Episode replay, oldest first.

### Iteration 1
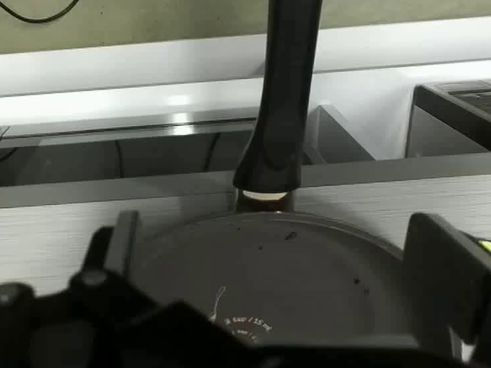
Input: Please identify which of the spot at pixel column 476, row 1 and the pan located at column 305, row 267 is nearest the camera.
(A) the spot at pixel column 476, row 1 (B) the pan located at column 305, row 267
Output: B
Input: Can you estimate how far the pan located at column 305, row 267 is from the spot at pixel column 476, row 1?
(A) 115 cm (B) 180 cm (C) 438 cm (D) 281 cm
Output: A
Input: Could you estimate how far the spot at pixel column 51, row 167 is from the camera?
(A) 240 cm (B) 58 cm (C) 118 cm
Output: B

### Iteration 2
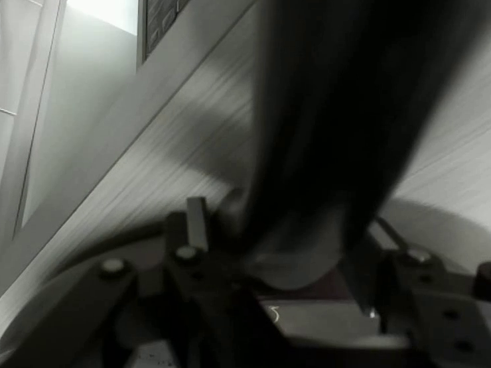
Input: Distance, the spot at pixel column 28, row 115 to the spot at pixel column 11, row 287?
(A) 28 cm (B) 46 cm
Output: A
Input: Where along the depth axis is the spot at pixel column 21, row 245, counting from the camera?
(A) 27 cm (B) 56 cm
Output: A

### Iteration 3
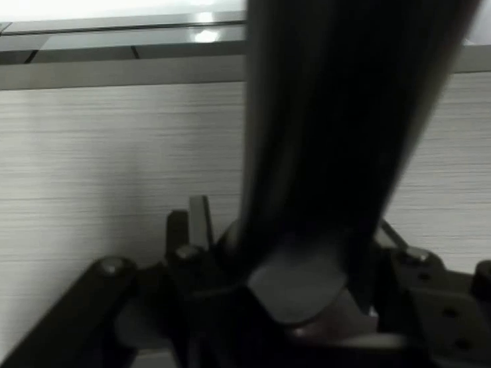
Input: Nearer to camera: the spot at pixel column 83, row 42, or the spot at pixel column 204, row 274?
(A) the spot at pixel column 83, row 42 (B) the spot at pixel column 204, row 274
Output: B
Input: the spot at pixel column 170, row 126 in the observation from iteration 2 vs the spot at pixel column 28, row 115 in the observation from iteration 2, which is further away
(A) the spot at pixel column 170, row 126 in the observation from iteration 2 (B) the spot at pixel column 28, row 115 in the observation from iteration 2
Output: B
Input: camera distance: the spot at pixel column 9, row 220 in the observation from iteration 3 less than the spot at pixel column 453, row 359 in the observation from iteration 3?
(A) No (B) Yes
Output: A
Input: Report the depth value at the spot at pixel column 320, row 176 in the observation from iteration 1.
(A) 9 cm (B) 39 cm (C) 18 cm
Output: B
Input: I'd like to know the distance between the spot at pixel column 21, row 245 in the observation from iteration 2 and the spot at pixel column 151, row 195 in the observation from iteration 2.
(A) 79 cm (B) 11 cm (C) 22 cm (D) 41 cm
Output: B
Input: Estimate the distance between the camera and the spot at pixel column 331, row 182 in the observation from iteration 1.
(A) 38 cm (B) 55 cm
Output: A
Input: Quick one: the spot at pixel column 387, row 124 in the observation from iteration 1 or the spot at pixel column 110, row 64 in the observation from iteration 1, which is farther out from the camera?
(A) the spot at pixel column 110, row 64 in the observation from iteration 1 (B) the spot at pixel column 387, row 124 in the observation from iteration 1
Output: A
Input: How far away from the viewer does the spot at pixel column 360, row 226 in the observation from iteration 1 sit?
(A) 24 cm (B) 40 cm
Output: B
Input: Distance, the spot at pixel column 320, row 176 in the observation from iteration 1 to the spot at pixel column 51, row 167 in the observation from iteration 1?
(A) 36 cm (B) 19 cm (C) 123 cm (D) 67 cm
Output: A
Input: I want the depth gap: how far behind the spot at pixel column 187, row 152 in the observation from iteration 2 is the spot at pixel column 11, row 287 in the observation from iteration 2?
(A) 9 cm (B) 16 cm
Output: A
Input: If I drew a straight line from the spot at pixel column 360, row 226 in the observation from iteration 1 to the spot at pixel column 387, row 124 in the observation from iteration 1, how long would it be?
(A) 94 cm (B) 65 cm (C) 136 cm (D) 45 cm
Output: D
